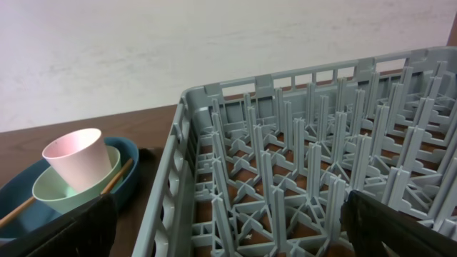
To drag a selection box from the center of the chopstick at (11, 215) to the center of the pink cup at (75, 153) in top-origin pixel coordinates, would the y displacement be negative or positive? negative
Sweeping right in the camera image, does the gripper travel toward or away from the chopstick at (11, 215)? away from
If the gripper moved sideways into the pink cup at (75, 153), which side of the gripper, left or right, would lead into the contact, as the camera sees it? left
